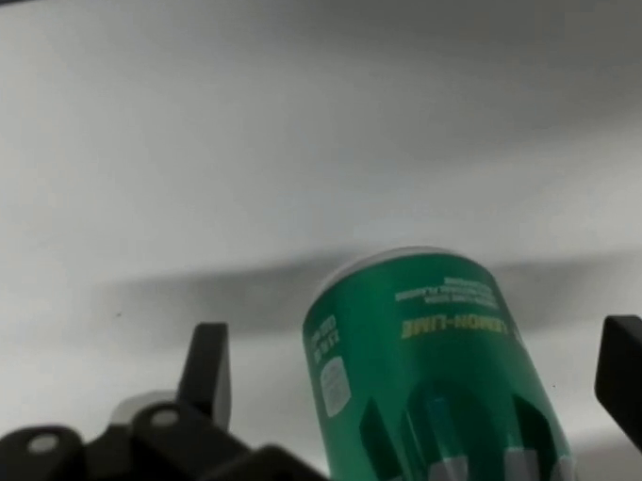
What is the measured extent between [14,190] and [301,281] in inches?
2.93

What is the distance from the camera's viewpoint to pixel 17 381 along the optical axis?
7.58 inches

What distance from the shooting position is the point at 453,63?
0.143m

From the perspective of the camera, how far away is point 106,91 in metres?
0.133

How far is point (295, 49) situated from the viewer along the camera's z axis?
13.4 centimetres

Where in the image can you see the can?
(430, 351)

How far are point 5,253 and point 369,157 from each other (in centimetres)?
8.7

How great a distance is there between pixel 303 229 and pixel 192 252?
0.028 m

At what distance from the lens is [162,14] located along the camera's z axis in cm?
12.4

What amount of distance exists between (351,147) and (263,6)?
0.039 meters

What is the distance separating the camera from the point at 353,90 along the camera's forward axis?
5.66 inches

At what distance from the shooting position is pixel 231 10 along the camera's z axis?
0.126 m

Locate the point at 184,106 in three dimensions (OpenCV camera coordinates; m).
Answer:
(-0.028, -0.027, 0.139)

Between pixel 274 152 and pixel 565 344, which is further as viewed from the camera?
pixel 565 344

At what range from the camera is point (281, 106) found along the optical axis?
0.469 feet

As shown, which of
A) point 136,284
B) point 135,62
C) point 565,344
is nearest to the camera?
point 135,62

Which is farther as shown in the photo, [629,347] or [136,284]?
[136,284]

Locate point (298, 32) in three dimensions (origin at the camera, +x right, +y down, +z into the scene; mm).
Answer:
(-4, -39, 132)
